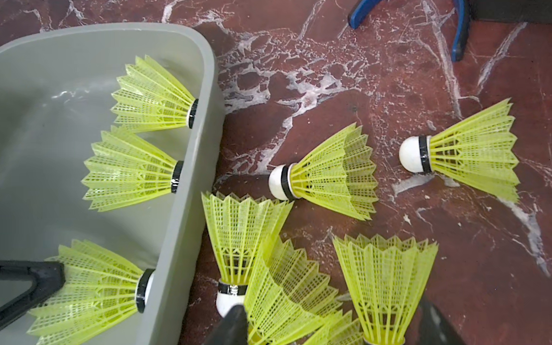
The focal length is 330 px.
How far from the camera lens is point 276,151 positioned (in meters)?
0.289

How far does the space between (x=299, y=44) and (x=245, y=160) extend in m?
0.125

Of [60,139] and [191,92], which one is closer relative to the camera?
[191,92]

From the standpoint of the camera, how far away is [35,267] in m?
0.242

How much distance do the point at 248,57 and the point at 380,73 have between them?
5.38 inches

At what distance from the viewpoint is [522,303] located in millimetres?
195

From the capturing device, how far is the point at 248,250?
227 mm

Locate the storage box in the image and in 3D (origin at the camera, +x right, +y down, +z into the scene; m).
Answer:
[208,129], at (-0.049, -0.033, 0.264)

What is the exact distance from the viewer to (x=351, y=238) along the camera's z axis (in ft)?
0.778

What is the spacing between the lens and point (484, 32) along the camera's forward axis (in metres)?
0.264

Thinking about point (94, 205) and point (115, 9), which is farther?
point (115, 9)

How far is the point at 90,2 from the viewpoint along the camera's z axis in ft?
1.487

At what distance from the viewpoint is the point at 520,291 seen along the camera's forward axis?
197 mm

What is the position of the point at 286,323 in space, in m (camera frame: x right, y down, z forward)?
(0.008, 0.077, 0.193)

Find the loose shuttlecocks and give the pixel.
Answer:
(291,297)

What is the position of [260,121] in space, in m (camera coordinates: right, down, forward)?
(-0.012, -0.045, 0.305)

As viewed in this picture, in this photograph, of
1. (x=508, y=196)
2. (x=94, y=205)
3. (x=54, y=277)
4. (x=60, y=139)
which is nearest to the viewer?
(x=508, y=196)

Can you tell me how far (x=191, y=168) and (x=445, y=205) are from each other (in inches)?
7.12

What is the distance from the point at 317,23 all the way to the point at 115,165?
0.220 meters
